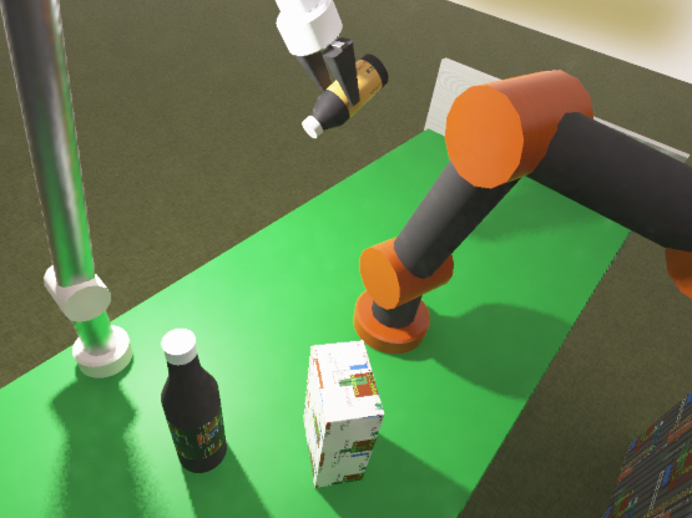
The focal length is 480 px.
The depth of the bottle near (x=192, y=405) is 48.1 centimetres.
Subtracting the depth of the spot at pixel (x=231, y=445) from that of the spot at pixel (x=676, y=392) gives 93.7 centimetres.
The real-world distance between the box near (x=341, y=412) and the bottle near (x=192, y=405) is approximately 15.1 centimetres.
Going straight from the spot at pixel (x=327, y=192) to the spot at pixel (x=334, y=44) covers 43.2 centimetres.
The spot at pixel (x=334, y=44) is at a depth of 62.5 centimetres.
